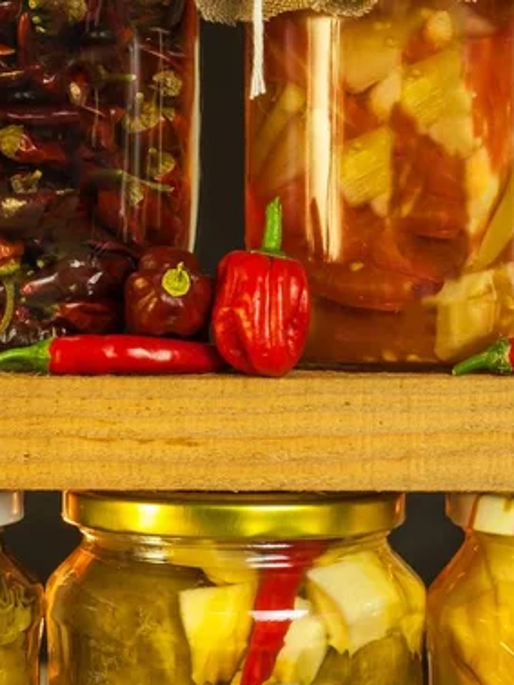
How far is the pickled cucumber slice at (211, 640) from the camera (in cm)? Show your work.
Edge pixels: (216, 586), (216, 683)
Real size ≈ 2.2 cm
Size in the image = 683 - 586 = 97 px
Focal length ≈ 2490 px
Depth = focal length · real size / size in the image = 2490 · 2.2 / 97 = 56.5 cm
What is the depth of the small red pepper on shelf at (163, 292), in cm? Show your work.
Edge pixels: (166, 246), (166, 337)
Real size ≈ 2.1 cm
Size in the image = 337 - 246 = 91 px
Depth = focal length · real size / size in the image = 2490 · 2.1 / 91 = 57.5 cm
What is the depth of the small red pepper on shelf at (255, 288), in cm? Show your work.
Edge pixels: (278, 198), (252, 374)
Real size ≈ 4.1 cm
Size in the image = √((278 - 252)² + (374 - 198)²) = 178 px
Depth = focal length · real size / size in the image = 2490 · 4.1 / 178 = 57.4 cm
